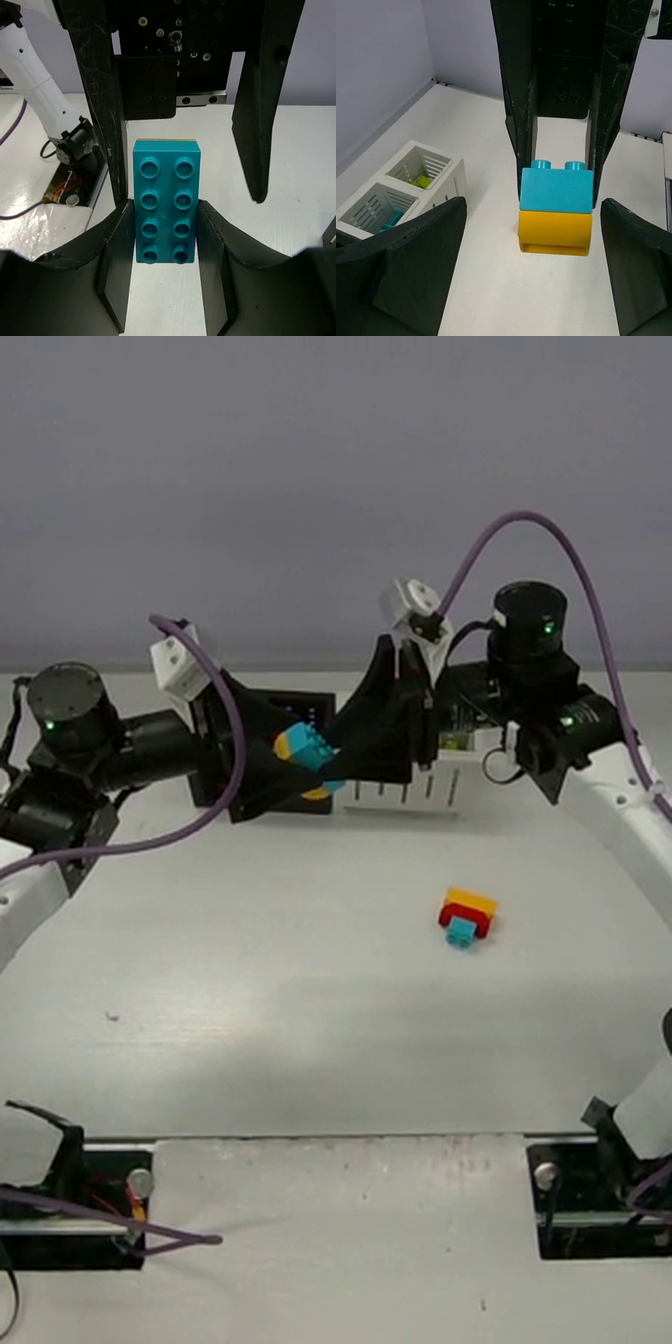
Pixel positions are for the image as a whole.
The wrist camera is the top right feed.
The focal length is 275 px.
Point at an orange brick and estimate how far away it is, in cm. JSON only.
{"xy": [554, 234], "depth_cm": 11.6}
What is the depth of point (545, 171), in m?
0.119
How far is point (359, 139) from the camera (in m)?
0.637
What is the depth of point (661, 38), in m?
0.235
